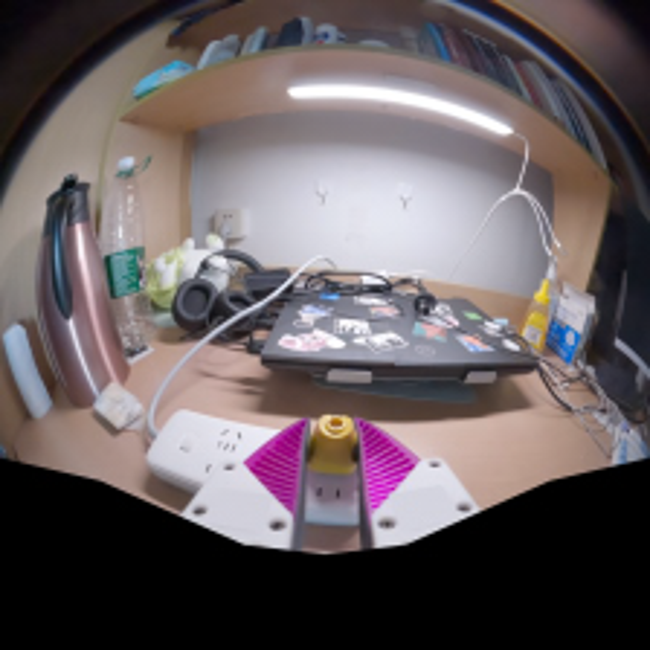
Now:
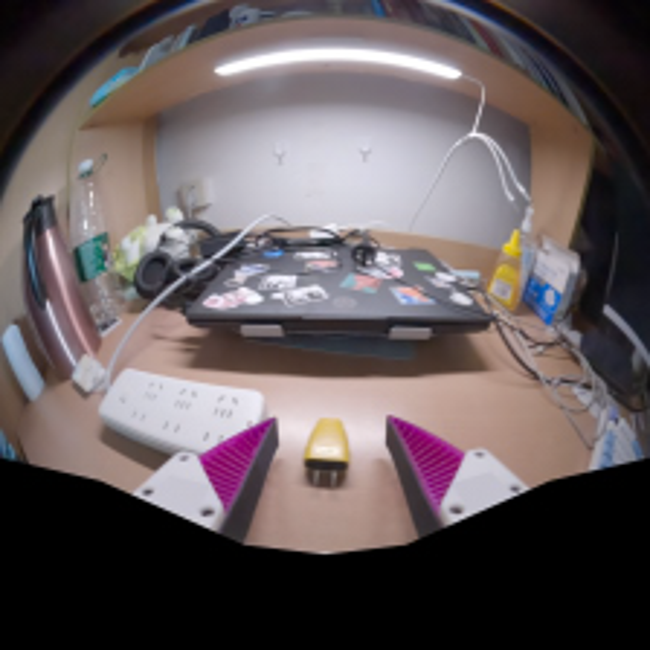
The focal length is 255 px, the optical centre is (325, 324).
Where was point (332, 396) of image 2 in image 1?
[418, 439]
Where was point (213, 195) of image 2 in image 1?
[249, 228]
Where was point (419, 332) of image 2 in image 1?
[487, 376]
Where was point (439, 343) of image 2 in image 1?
[495, 386]
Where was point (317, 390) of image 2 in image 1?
[403, 434]
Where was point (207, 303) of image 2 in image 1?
[282, 343]
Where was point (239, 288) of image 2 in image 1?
[313, 330]
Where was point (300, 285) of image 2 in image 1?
[376, 331]
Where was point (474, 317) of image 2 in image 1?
[526, 361]
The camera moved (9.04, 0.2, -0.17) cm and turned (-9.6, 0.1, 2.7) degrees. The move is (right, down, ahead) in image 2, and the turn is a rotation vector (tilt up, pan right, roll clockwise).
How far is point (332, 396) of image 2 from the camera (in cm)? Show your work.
Match in image 1: (418, 439)
Lens distortion: too large to triangulate
Depth ≈ 24.2 cm
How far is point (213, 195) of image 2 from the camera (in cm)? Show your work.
Match in image 1: (249, 228)
Lens distortion: too large to triangulate
Depth ≈ 60.3 cm
